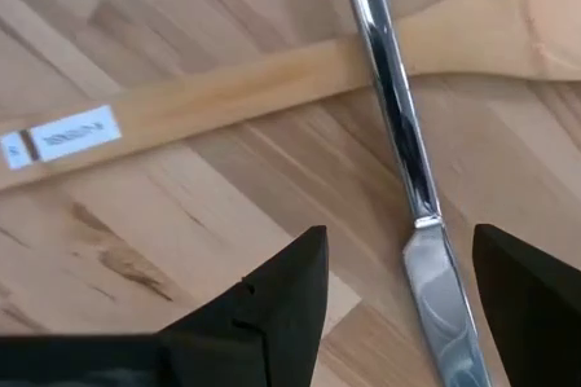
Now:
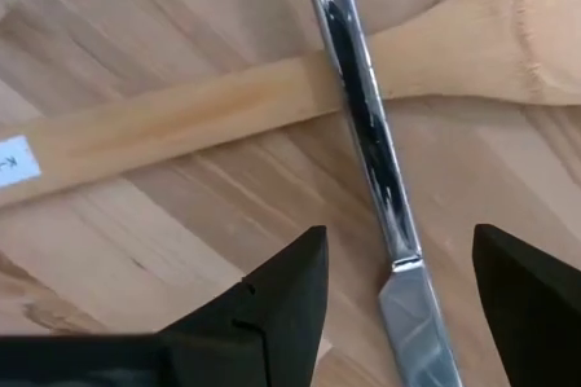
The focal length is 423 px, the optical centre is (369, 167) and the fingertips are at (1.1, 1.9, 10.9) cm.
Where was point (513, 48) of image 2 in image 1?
[520, 31]
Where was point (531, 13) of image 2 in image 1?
[536, 1]
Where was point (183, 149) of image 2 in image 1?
[234, 118]
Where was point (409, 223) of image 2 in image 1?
[430, 187]
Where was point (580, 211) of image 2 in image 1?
out of view
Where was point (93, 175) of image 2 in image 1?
[160, 140]
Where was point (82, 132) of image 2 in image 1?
[154, 102]
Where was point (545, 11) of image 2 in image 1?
out of view
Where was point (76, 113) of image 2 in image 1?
[149, 87]
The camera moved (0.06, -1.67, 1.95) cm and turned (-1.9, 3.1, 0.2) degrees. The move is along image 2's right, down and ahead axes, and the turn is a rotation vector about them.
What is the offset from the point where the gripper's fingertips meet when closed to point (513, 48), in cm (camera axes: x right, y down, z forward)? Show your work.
Match in image 1: (520, 31)
Lens distortion: small
Without the rotation = (520, 31) rotated by (1.9, -3.1, -0.2) degrees = (496, 17)
Parallax in y = 17 - 48 = -31 px
Pixels from centre = 17 - 167 = -150 px
Depth = (focal length * move down - pixels from centre * move ahead) / parallax = (423 * (-1.67) - (-150) * 1.95) / (-31) = (-706.41 - (-292.5)) / (-31) = -413.91 / (-31) = 13.4 cm
Right of the camera = (x - centre x) * depth / focal length = (513 - 369) * 13.4 / 423 = 4.6 cm
Down from the camera = (y - centre y) * depth / focal length = (48 - 167) * 13.4 / 423 = -3.8 cm
Offset = (right, down, depth) - fingertips = (4.6, -3.8, 13.4) - (1.1, 1.9, 10.9) = (3.5, -5.7, 2.5) cm
Between the fingers? no
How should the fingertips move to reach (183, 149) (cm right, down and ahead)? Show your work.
Match in image 1: (234, 118)
Lens distortion: small
Without the rotation = (234, 118) rotated by (1.9, -3.1, -0.2) degrees = (207, 103)
Parallax in y = 103 - 149 = -46 px
Pixels from centre = 103 - 167 = -64 px
Depth = (focal length * move down - pixels from centre * move ahead) / parallax = (423 * (-1.67) - (-64) * 1.95) / (-46) = (-706.41 - (-124.8)) / (-46) = -581.61 / (-46) = 12.6 cm
Right of the camera = (x - centre x) * depth / focal length = (183 - 369) * 12.6 / 423 = -5.5 cm
Down from the camera = (y - centre y) * depth / focal length = (149 - 167) * 12.6 / 423 = -0.5 cm
Offset = (right, down, depth) - fingertips = (-5.5, -0.5, 12.6) - (1.1, 1.9, 10.9) = (-6.6, -2.4, 1.7) cm
Between the fingers? no
